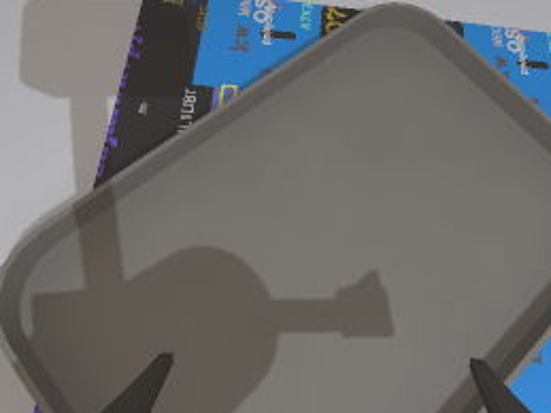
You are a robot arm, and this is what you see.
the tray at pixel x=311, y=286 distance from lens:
0.275 m.
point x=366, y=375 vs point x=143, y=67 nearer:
Point x=366, y=375.
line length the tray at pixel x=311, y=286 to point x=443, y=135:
0.133 m.
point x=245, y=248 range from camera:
0.282 m.
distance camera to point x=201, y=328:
0.269 m.
